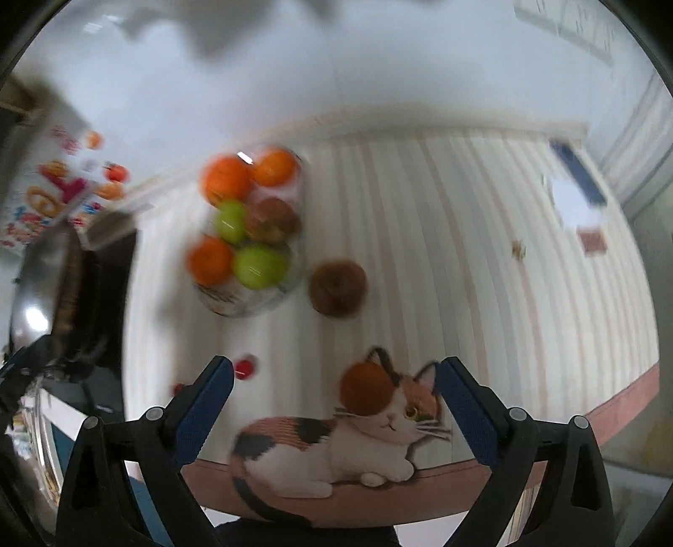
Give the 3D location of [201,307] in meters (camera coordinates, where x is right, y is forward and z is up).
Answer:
(-0.190, 0.336, -0.030)

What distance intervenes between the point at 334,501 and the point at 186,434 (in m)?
0.272

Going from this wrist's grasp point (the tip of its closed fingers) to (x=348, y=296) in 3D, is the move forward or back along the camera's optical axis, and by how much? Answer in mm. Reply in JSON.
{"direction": "forward", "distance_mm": 124}

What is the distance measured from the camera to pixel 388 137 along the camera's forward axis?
0.366 m

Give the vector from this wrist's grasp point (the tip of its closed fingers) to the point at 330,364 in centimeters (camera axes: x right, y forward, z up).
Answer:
(-0.7, 15.6, -5.1)

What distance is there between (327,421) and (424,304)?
0.564 ft

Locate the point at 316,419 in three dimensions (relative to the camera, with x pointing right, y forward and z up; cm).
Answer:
(-2.2, 26.8, -15.1)

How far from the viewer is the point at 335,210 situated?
342mm

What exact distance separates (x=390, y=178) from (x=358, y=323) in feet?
0.678

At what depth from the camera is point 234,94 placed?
0.914 feet

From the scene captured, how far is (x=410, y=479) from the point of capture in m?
0.228

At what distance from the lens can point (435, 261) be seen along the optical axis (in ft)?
0.975

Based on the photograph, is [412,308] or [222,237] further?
[222,237]

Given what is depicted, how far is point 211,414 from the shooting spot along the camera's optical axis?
0.082 m

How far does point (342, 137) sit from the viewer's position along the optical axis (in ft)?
1.232

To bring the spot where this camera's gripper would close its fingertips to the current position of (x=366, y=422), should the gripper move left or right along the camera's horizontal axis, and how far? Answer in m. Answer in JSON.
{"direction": "right", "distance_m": 0.033}

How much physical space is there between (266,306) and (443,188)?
0.937ft

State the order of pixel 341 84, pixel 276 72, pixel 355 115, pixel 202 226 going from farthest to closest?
pixel 202 226, pixel 355 115, pixel 341 84, pixel 276 72

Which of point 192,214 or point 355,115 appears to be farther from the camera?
point 192,214

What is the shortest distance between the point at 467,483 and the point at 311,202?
16.57 inches

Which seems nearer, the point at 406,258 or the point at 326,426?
the point at 326,426

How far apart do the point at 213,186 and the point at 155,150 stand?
0.608 feet

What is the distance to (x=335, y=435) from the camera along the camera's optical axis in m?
0.259

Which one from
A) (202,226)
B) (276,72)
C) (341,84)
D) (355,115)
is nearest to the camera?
(276,72)

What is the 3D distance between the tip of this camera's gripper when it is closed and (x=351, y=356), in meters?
0.161

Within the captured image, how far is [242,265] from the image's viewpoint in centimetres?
27.7

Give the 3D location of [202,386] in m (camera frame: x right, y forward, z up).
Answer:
(-0.049, 0.082, -0.037)
